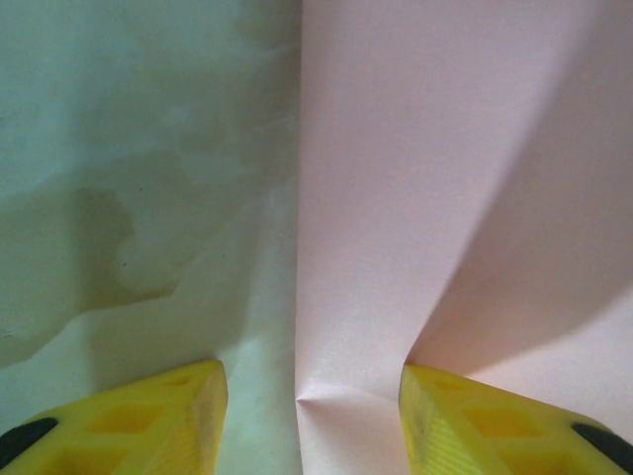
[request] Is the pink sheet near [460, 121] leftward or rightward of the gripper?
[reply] right
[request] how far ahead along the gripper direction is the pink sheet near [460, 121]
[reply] ~3.0 cm
